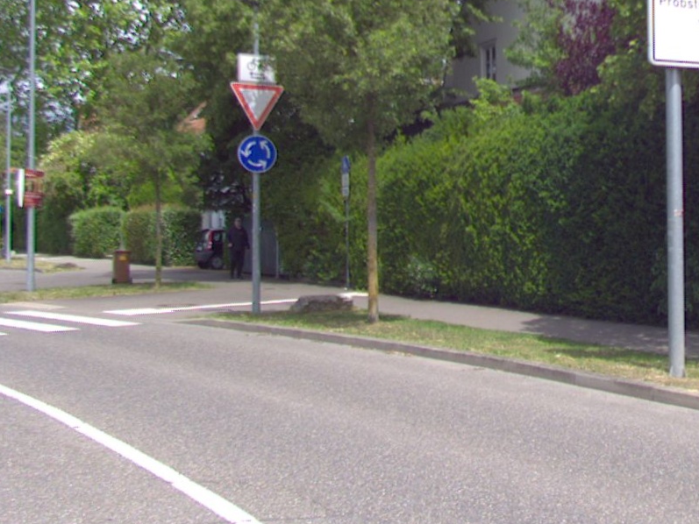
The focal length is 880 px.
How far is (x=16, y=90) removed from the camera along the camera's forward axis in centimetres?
6083

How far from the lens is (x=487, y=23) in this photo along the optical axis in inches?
917

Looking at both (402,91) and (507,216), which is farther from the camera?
(507,216)

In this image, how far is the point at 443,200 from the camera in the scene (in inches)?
704

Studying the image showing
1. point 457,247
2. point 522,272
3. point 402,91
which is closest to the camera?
point 402,91

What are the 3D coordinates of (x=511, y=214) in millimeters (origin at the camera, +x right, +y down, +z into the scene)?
(2953, -841, 15730)

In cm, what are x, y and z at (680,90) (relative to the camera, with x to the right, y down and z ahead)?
(425, -214, 1068)

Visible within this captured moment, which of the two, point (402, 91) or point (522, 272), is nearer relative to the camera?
point (402, 91)

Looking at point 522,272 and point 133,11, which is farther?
point 133,11

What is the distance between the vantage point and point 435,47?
480 inches

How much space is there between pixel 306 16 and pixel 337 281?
1156 cm

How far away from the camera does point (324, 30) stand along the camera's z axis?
12.3 metres

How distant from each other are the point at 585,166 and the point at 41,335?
27.9 ft

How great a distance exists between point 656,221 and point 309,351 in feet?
17.7

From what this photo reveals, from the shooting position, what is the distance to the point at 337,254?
884 inches

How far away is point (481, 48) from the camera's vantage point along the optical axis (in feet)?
89.9

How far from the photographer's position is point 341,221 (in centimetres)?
2180

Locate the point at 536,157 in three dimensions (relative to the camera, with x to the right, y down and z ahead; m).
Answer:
(3.29, -1.79, 15.15)

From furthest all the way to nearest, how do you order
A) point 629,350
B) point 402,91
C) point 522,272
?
point 522,272 > point 402,91 > point 629,350

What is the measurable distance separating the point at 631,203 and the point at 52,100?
179 ft

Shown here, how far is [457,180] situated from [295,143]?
8.47 m

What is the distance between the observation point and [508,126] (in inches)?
658

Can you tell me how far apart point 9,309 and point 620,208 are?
40.2ft
